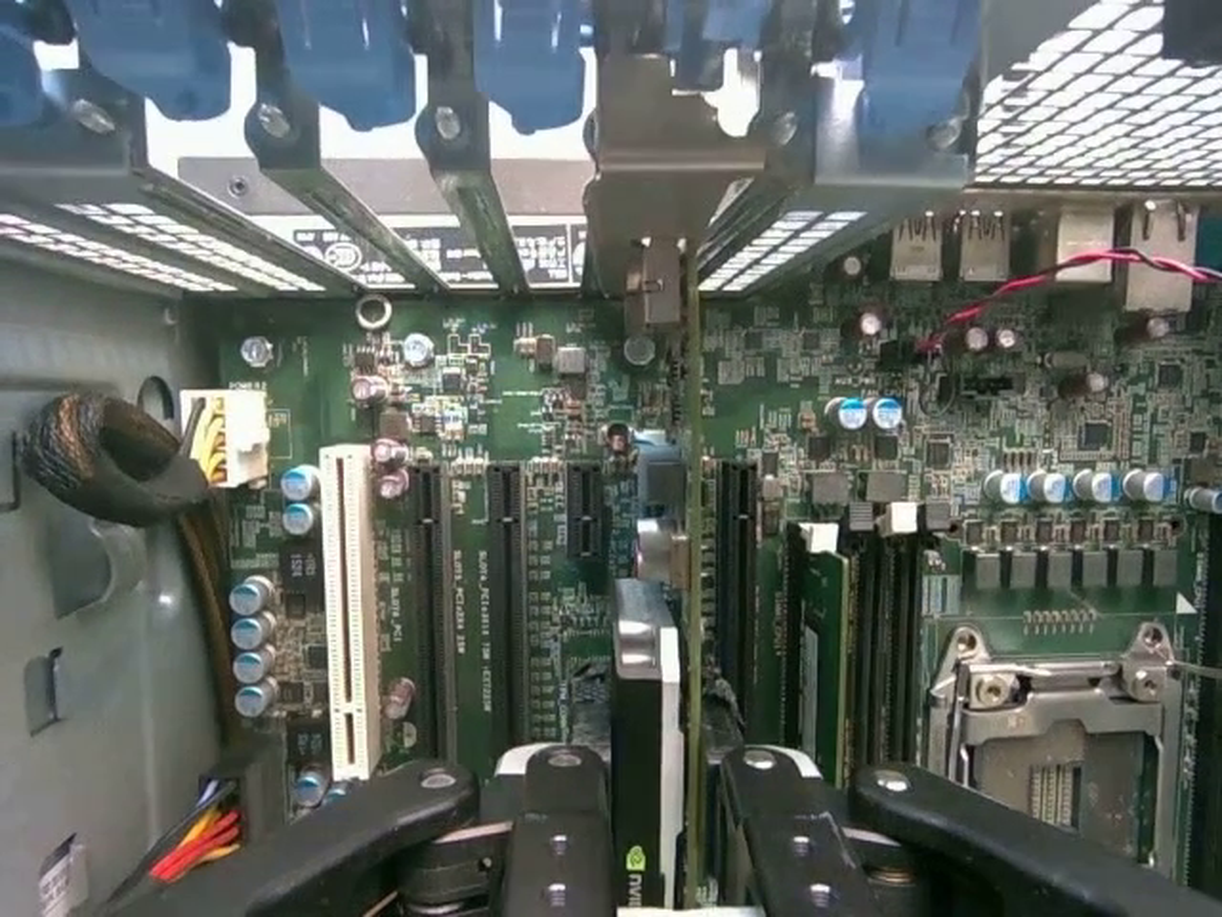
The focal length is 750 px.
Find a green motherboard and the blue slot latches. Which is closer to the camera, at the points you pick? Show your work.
Green motherboard: pixel (497, 553), depth ≈ 20.2 cm
Blue slot latches: pixel (354, 58), depth ≈ 7.7 cm
Comparison: 7.7 < 20.2
Closer: blue slot latches
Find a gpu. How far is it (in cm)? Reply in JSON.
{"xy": [644, 736], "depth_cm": 12.2}
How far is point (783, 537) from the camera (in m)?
0.207
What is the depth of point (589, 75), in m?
0.089
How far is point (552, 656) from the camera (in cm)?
20.6
